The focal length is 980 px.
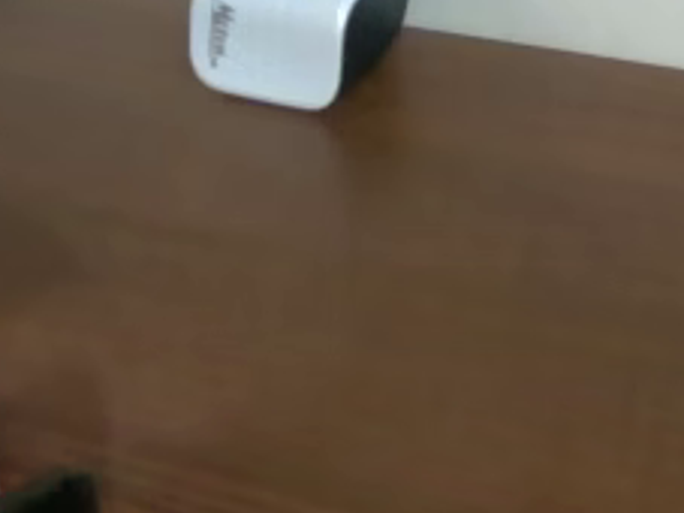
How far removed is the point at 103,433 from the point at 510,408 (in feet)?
0.446

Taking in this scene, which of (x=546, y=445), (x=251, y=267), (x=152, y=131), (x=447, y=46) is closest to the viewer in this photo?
(x=546, y=445)

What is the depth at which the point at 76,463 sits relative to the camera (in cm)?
34.6

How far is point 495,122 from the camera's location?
1.753ft

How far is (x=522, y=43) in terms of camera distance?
62.3cm

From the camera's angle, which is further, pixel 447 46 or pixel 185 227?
pixel 447 46

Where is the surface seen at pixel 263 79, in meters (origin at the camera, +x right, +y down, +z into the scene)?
(-0.040, -0.096, 0.547)

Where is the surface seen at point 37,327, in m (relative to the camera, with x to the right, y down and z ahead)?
(-0.109, 0.025, 0.405)

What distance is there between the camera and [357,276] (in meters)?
0.422

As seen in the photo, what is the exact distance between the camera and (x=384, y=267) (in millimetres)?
428

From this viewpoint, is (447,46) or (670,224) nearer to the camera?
(670,224)

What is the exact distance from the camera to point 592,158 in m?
0.500

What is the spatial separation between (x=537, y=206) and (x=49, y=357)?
0.707 ft

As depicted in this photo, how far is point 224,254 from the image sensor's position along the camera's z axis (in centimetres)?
43.9

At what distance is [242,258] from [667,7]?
0.312 m

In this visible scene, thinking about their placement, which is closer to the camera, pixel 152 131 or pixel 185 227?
pixel 185 227

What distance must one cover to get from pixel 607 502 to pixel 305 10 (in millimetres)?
309

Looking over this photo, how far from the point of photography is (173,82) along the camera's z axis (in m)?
0.579

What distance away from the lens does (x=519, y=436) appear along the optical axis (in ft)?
1.116

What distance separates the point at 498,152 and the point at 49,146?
0.221 meters

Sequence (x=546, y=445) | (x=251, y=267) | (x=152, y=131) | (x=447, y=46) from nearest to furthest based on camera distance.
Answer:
(x=546, y=445)
(x=251, y=267)
(x=152, y=131)
(x=447, y=46)

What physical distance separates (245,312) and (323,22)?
0.592 ft

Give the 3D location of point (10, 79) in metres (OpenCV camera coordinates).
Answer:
(-0.176, -0.099, 0.585)
